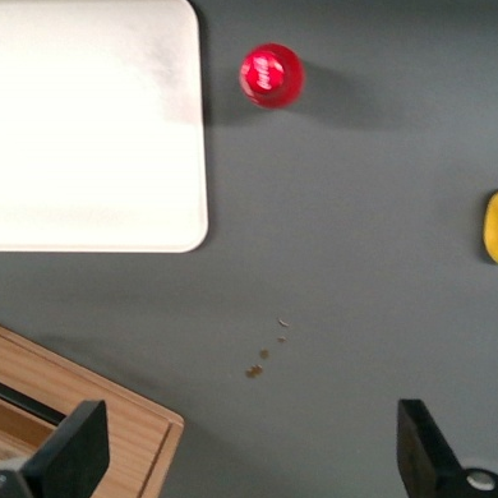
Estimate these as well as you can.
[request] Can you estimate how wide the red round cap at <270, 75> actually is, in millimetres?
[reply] Approximately 51 mm.
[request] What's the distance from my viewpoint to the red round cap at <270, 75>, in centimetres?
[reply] Its depth is about 38.6 cm.
